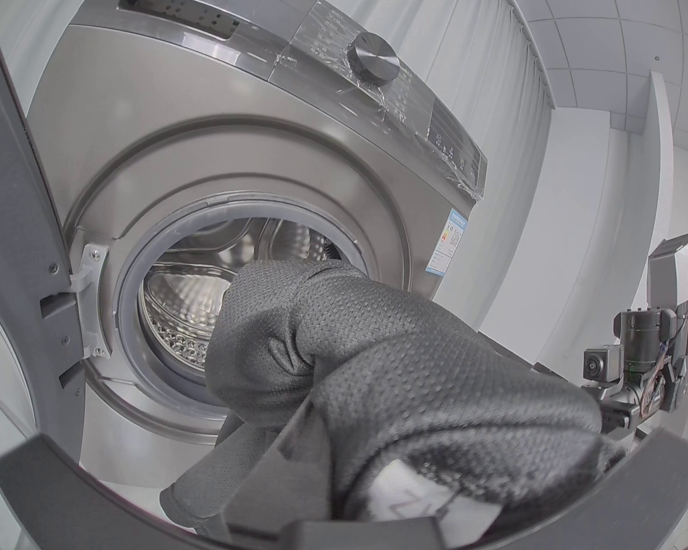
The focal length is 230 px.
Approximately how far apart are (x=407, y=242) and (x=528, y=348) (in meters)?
2.27

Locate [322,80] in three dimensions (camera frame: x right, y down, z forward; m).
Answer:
(-0.020, -0.178, 0.164)

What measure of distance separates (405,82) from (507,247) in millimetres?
2178

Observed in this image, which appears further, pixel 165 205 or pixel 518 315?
pixel 518 315

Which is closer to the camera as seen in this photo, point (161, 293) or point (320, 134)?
point (320, 134)

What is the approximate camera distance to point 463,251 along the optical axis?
1428 mm

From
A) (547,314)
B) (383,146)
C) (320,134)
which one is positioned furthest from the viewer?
(547,314)

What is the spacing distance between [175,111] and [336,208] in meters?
0.18

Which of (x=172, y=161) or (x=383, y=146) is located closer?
(x=172, y=161)

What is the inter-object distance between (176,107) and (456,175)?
1.119 ft

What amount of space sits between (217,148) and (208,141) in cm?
1.0

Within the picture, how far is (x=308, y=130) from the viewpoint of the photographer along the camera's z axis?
0.606 ft

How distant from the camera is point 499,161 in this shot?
1271 millimetres

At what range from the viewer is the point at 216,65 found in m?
0.12

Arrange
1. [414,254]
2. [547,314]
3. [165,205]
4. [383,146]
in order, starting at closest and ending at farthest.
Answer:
[165,205], [383,146], [414,254], [547,314]

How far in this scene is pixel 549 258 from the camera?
1.65m

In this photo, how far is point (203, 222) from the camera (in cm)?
17.8

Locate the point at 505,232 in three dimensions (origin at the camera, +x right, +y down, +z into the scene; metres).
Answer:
(1.412, -0.347, 1.691)

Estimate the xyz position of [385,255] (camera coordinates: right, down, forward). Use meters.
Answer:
(0.057, -0.026, 0.306)

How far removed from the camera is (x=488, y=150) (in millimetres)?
1168

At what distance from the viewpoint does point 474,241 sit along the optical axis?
1467 mm

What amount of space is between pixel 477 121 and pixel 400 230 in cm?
131.2

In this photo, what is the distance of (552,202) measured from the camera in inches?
63.82
